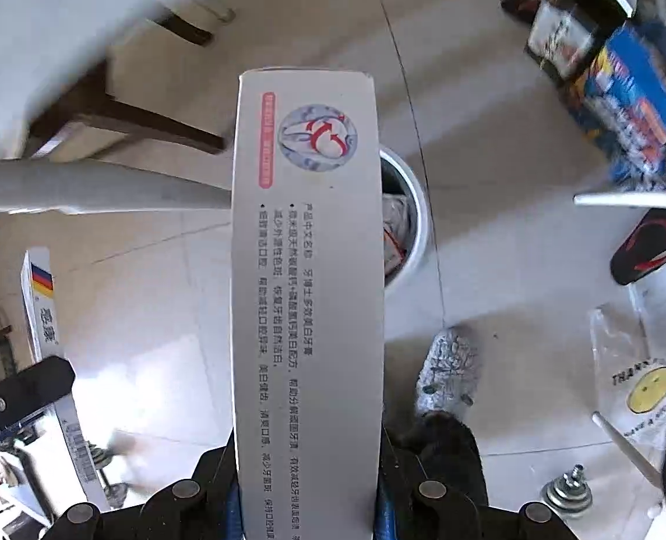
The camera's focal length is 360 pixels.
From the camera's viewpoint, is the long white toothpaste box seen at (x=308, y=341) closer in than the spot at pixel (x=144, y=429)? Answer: yes
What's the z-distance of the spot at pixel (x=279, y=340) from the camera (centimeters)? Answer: about 8.0 cm
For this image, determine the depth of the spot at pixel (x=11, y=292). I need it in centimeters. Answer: about 113.8 cm
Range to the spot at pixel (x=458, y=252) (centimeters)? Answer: about 68.9 cm
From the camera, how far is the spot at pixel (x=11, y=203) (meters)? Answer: about 0.277 m
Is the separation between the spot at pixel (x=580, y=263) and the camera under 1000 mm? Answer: yes
